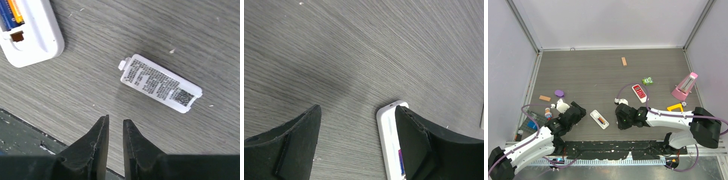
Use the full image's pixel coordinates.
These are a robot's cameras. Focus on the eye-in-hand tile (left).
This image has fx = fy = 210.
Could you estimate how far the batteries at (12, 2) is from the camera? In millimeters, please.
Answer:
About 138 mm from the camera.
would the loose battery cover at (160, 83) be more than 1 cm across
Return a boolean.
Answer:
true
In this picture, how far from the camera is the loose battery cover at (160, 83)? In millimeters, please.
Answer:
Close to 150 mm.
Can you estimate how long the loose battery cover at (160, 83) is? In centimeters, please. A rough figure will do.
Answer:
Somewhere around 6 cm.
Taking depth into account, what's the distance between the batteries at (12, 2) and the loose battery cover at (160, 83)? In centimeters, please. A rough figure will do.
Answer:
It comes to 12 cm.
